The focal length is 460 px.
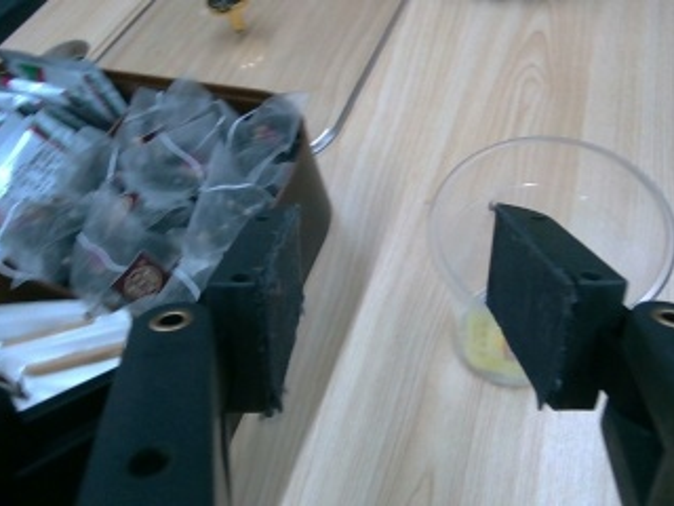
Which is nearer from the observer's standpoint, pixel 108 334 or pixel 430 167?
pixel 108 334

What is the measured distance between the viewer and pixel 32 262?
214 mm

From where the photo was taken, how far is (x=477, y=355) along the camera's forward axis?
20.0cm

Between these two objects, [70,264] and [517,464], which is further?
[70,264]

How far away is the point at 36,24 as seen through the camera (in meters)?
0.47

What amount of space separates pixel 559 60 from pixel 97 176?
0.29m

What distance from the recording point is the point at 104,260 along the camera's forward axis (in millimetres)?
199

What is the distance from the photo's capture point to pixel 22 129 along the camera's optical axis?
0.26 m

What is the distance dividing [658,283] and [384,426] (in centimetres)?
14.7

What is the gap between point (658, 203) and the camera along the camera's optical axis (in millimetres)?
230

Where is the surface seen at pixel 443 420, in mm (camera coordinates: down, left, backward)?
(74, -47, -198)

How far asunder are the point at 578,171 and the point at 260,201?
7.04 inches

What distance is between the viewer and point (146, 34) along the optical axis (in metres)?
0.41

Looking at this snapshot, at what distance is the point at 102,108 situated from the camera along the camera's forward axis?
0.27 meters

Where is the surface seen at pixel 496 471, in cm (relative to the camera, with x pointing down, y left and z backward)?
(9.0, -6.6, -18.4)

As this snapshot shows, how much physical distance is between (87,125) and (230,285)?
9.43 inches

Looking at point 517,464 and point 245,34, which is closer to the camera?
point 517,464

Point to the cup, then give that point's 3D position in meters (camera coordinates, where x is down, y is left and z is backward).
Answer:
(611, 209), at (-0.023, -0.147, -0.235)
